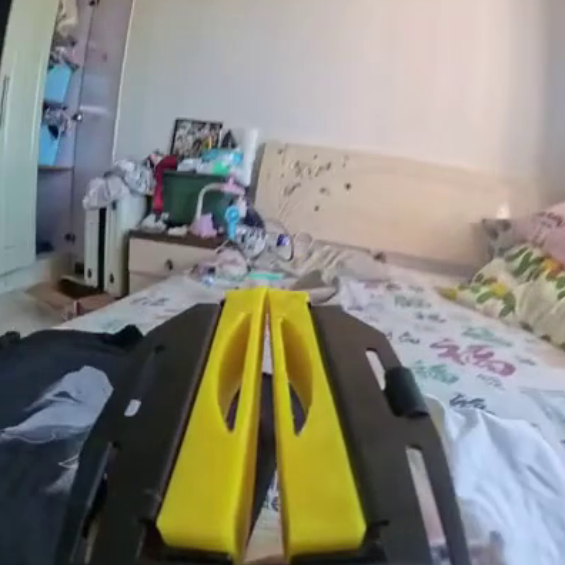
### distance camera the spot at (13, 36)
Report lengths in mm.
I'd say 2253 mm.

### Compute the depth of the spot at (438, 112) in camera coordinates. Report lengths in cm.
It's about 266.2 cm away.

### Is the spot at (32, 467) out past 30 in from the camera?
No

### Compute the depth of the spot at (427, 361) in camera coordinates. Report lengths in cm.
107.5 cm from the camera.

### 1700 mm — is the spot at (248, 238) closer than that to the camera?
No

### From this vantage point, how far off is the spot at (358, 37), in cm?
It's about 265.0 cm away.

